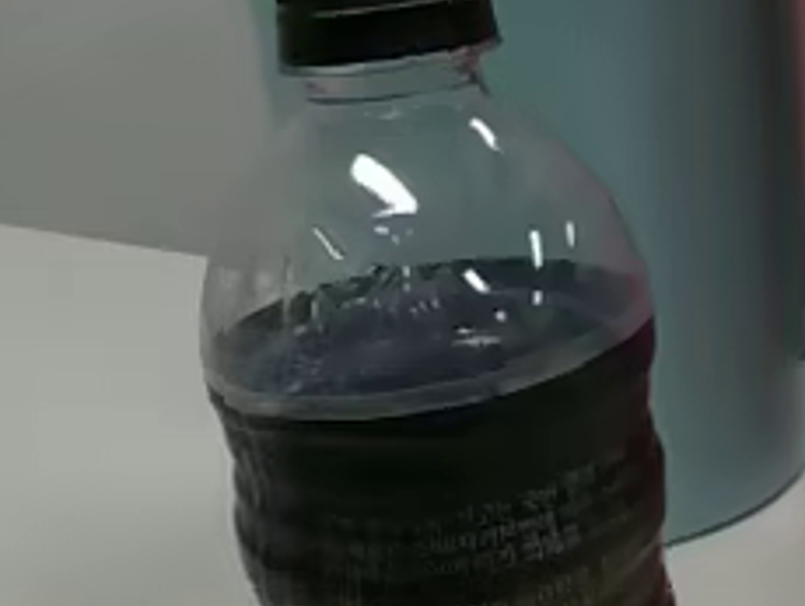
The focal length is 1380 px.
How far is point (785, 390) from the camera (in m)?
0.385
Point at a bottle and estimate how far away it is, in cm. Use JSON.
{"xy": [428, 376], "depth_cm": 17.8}
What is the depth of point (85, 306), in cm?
67.8
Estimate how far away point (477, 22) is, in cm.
18.9
